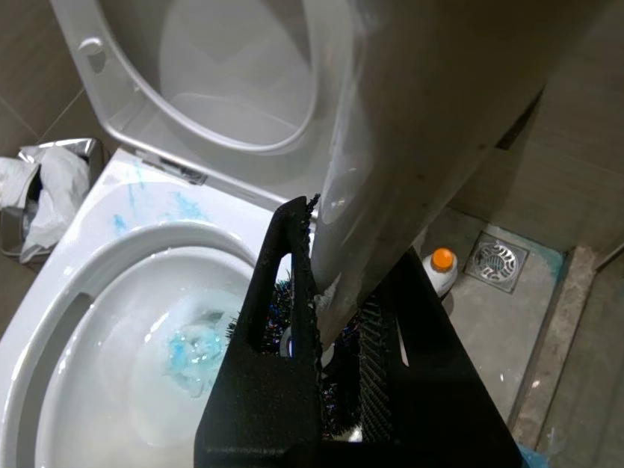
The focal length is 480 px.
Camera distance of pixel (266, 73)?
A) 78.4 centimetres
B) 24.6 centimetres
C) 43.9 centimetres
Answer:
C)
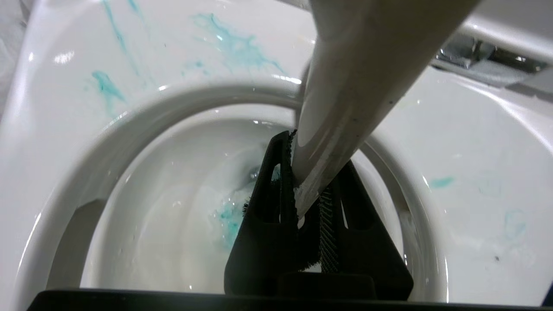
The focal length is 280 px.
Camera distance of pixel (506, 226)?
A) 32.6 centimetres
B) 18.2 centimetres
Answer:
B)
